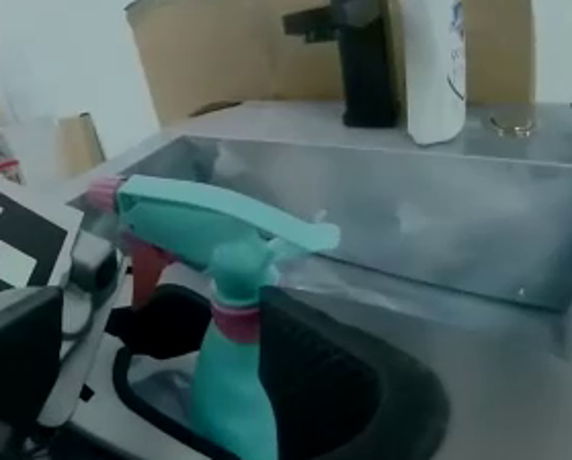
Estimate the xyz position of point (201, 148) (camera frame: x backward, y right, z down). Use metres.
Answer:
(-0.349, -0.096, -0.094)

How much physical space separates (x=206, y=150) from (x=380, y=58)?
211 mm

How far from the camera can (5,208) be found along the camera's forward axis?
0.104 metres

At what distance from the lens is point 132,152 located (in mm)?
330

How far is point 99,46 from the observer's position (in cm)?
53.2

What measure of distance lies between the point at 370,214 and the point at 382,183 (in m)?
0.034

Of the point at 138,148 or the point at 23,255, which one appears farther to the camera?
the point at 138,148

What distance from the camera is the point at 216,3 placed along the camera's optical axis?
1.180 ft

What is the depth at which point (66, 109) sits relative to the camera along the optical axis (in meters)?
0.780

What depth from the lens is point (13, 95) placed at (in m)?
0.990

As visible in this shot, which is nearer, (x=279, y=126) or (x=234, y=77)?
(x=279, y=126)

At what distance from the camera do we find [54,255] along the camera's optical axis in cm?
11.8

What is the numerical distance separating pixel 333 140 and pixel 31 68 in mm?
1157

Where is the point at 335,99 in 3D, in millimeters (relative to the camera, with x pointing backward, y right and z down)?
(-376, 68, -155)

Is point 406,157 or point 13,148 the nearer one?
point 406,157

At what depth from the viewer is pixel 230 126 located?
0.350 metres

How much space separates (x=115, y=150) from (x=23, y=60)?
635mm
